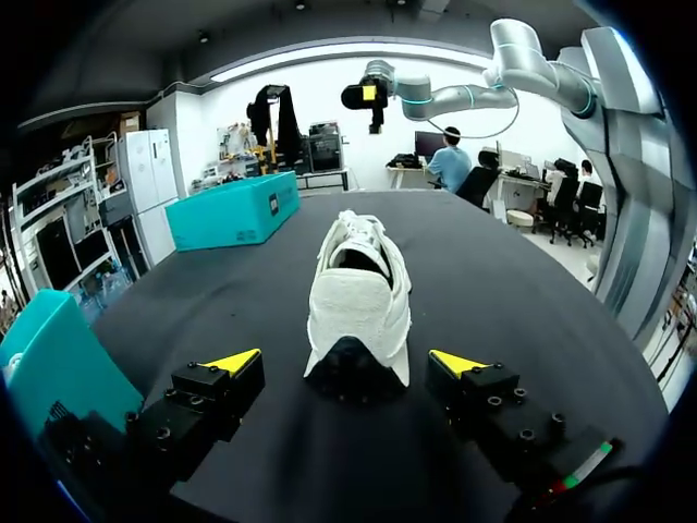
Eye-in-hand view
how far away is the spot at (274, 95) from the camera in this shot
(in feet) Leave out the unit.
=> 6.1
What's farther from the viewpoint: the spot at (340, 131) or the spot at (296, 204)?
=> spot at (340, 131)
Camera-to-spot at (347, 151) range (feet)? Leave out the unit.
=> 9.4
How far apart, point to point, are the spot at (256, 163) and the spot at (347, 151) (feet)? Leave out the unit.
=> 4.1
